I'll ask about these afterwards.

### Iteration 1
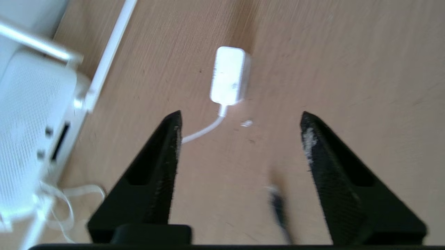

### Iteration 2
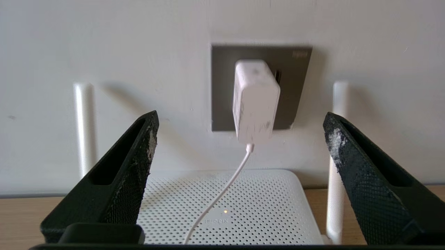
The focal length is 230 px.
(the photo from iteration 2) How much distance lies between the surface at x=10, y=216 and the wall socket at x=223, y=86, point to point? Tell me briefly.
Just about 0.336 m.
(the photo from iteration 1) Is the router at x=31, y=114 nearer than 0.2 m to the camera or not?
No.
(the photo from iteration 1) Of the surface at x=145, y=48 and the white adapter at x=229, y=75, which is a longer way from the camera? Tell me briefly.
The surface at x=145, y=48.
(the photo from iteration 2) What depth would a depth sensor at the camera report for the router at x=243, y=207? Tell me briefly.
Around 0.267 m.
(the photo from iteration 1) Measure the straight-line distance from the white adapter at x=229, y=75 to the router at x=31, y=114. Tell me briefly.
That's roughly 0.291 m.
